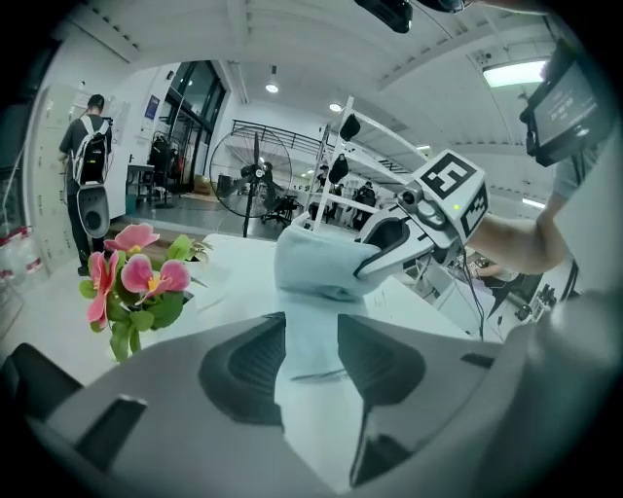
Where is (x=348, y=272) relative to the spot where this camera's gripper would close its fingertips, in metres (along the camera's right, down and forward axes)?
(0.043, -0.017, 0.080)

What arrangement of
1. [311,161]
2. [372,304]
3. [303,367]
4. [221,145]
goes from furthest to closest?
1. [311,161]
2. [221,145]
3. [372,304]
4. [303,367]

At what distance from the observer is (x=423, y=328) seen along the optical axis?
10.95 inches

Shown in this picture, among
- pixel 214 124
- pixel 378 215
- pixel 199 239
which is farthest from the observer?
pixel 214 124

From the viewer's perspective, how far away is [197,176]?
402.6 cm

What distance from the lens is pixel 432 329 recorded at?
0.909ft

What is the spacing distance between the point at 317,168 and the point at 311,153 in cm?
544.7

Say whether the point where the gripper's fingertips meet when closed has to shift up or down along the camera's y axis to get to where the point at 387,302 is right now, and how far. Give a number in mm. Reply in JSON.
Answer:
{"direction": "down", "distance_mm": 104}

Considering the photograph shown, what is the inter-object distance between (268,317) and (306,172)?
7.066 metres

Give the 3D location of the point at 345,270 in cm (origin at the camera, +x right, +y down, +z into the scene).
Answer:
(4.5, 3.4, 18.8)

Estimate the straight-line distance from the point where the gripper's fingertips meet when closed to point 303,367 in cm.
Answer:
12.1

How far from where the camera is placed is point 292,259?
0.194 meters

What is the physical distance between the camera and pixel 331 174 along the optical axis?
119.7 centimetres

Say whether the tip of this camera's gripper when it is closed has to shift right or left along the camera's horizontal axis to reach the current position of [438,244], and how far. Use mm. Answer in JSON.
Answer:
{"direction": "right", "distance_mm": 133}

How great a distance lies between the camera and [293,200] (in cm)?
263.8

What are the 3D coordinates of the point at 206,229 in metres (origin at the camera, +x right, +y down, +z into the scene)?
(-1.385, -0.217, 1.725)

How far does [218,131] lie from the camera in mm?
4214

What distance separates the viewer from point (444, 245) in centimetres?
12.7

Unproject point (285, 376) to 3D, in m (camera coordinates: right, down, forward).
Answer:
(-0.031, 0.164, 0.146)

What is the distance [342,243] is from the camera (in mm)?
181

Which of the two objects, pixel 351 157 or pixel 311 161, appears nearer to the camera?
pixel 351 157

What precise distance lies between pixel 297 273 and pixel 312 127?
754.5 cm

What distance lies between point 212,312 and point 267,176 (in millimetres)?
1291

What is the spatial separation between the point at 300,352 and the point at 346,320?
0.130m

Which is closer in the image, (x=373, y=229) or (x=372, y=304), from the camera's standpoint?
(x=373, y=229)

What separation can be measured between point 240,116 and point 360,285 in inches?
309.12
